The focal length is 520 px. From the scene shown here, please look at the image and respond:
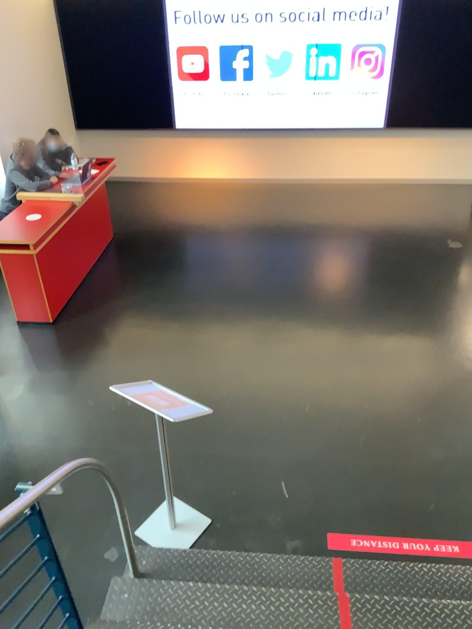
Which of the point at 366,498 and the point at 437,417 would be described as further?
the point at 437,417

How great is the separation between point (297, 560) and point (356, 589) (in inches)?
15.2

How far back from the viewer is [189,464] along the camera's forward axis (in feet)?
11.6

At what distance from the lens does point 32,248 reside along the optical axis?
4688 millimetres

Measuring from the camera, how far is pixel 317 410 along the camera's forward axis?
3.97m

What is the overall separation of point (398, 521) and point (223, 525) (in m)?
1.05

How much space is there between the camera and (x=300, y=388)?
419cm

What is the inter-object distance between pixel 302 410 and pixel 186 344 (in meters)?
1.31

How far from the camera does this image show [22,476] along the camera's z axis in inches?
137

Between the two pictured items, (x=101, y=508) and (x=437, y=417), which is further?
(x=437, y=417)

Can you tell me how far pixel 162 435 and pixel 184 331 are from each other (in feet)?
7.05

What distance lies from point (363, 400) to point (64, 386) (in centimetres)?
241

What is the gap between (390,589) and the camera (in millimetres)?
2547

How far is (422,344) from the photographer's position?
4.64 m

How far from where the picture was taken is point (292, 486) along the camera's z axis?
3361 millimetres

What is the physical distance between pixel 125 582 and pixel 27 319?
3046mm

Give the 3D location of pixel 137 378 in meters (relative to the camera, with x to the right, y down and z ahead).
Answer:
(-0.80, 0.58, 4.27)

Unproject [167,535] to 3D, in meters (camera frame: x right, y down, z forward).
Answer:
(-0.39, 1.30, 2.96)

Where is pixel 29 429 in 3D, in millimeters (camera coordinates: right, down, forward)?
(-1503, 895, 3805)

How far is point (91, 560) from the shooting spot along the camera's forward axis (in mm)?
2926
